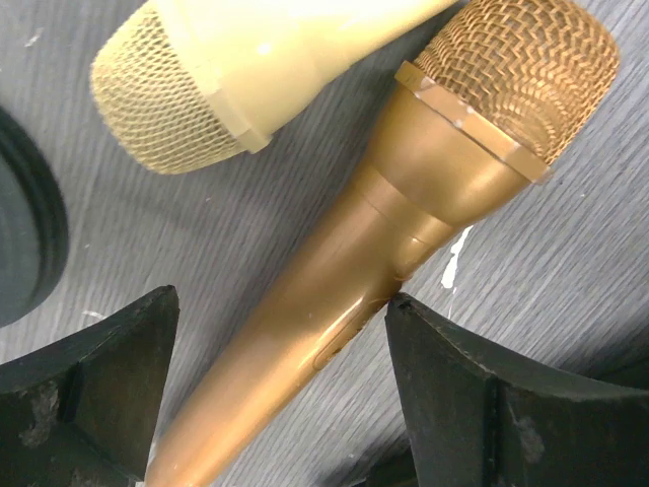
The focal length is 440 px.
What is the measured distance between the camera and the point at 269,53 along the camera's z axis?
0.335ft

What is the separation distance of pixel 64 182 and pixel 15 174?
0.70 inches

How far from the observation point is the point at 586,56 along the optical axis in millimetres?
101

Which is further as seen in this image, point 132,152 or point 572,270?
point 572,270

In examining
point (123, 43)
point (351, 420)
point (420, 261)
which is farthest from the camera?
point (351, 420)

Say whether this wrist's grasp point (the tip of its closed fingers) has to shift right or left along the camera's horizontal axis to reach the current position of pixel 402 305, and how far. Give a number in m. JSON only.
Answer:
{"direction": "right", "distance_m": 0.038}

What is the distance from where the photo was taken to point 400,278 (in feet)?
0.45

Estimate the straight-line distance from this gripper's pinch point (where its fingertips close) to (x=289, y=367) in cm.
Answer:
2.3

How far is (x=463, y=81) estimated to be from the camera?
0.11 m

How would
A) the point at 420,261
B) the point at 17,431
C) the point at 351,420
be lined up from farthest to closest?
1. the point at 351,420
2. the point at 420,261
3. the point at 17,431

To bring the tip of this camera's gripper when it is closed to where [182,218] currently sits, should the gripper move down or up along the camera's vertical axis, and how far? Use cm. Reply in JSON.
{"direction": "up", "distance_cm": 2.9}

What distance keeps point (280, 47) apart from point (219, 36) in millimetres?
14

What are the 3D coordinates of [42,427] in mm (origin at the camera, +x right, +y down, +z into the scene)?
(-45, 29, 65)

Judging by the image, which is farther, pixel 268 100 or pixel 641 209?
pixel 641 209

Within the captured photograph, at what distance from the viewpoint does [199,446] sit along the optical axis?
17.0cm

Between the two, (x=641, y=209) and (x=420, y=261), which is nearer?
(x=420, y=261)

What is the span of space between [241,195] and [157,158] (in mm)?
48

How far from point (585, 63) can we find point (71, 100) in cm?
15.4

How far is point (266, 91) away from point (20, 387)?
8.0 centimetres

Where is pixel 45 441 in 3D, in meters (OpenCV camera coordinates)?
(-0.045, 0.032, 0.066)

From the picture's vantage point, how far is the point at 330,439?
20.6 centimetres

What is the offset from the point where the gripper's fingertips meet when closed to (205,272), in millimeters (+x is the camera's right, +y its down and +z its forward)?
(-33, -8, 24)

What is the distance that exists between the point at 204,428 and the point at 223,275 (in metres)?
0.06

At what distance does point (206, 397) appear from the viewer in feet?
0.55

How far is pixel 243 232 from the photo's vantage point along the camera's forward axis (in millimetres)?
166

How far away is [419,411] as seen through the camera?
11.7 centimetres

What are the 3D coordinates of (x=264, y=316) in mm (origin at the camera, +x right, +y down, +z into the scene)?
(-21, 25, 152)
